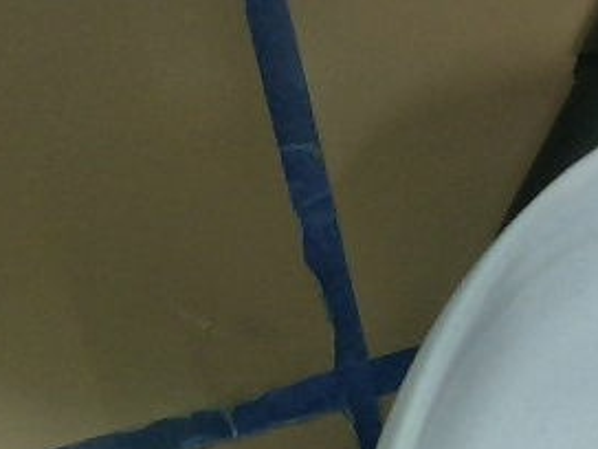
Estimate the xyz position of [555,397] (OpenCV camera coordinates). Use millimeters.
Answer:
(46, 31, 182)

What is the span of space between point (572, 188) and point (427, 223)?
0.080 meters

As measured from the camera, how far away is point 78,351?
229mm

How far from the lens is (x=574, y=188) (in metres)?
0.166

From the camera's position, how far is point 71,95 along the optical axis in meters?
0.225

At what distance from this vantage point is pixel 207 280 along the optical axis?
0.768 ft

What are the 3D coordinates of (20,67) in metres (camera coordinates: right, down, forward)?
(-0.060, -0.034, 0.222)

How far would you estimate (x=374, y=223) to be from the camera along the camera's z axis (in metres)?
0.241

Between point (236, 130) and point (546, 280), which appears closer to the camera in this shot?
point (546, 280)

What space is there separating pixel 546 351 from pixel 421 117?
0.080m

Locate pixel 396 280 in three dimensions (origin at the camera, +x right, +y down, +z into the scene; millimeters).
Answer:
(23, 13, 244)

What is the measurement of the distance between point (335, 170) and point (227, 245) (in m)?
0.030

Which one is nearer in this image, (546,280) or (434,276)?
(546,280)

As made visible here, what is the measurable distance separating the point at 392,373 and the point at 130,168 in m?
0.079

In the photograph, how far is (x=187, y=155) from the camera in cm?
23.1

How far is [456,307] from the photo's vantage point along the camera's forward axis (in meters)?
0.156

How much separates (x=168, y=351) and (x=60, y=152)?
2.00 inches

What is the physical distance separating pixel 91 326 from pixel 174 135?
0.155 feet

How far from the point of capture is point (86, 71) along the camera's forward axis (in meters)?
0.225

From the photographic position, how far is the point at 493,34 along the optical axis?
244 millimetres

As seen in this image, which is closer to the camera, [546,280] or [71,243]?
[546,280]
